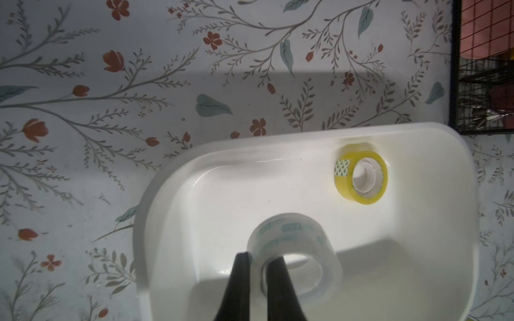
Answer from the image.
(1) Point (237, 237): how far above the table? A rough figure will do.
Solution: approx. 0 centimetres
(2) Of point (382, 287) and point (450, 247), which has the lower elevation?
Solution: point (382, 287)
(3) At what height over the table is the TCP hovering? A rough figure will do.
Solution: approx. 8 centimetres
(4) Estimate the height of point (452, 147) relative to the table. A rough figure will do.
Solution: approx. 6 centimetres
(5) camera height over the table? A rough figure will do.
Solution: approx. 17 centimetres
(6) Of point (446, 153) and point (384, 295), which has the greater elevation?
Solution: point (446, 153)
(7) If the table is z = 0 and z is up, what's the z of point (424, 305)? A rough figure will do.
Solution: approx. 5 centimetres
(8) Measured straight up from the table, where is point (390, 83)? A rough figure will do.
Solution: approx. 0 centimetres
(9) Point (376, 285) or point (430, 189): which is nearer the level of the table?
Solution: point (376, 285)
